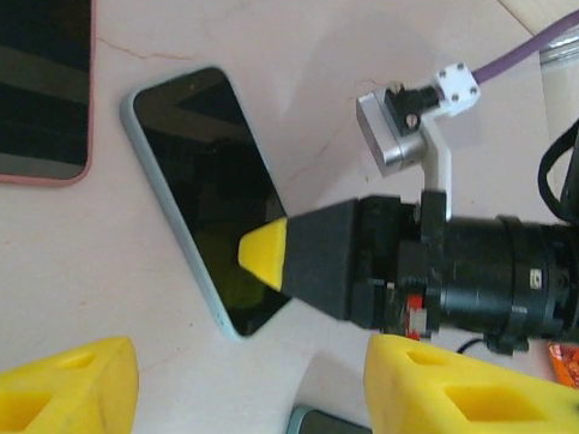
To center the gripper on the pale-rimmed phone at pixel <200, 184>, go left or right?
[A] right [B] left
B
Range to the pale-rimmed phone at pixel <200, 184>?
[A] 6.4 inches [B] 15.9 inches [C] 10.1 inches
C
